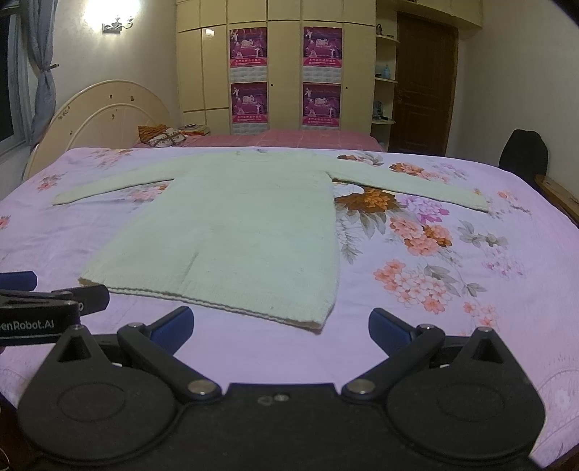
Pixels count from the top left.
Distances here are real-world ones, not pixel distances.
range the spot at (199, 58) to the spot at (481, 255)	3.1 meters
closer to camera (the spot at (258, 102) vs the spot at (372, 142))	The spot at (372, 142)
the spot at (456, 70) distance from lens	2.5 meters
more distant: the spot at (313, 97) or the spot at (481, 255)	The spot at (313, 97)
